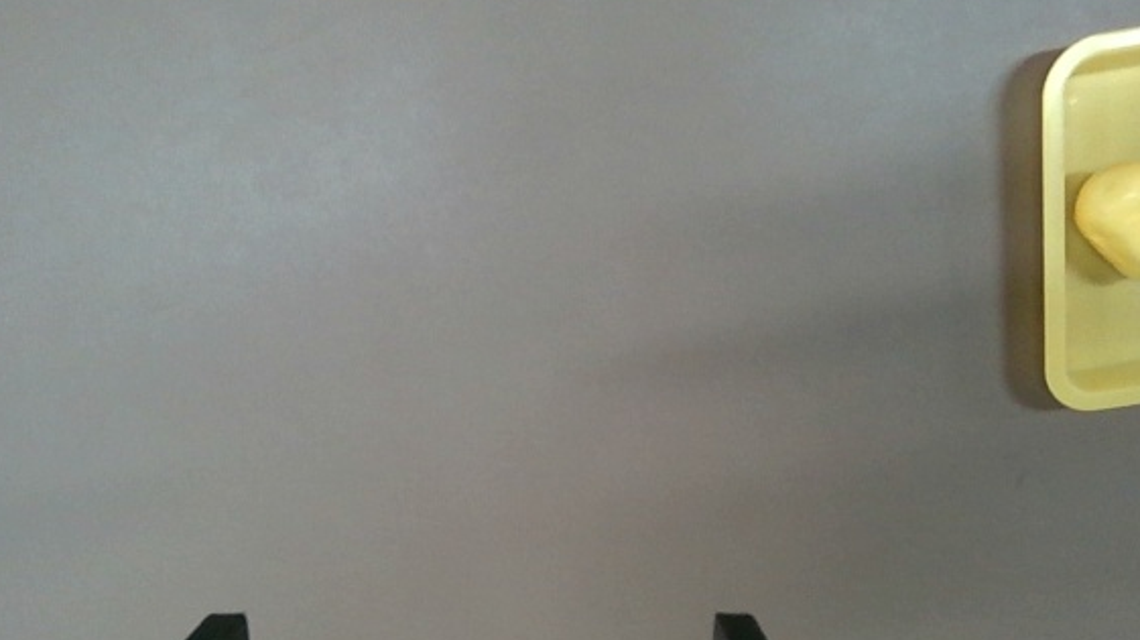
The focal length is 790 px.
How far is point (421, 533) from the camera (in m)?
0.630
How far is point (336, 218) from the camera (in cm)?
58.0
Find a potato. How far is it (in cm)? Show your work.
Pixel: (1130, 218)
Endpoints: (1124, 163), (1124, 275)
Span in pixels = 275 - 163 = 112 px
Actual span ≈ 7.6 cm
Distance from the camera = focal length · actual span / span in pixels = 790 · 7.6 / 112 = 53.6 cm
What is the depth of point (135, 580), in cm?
64.8
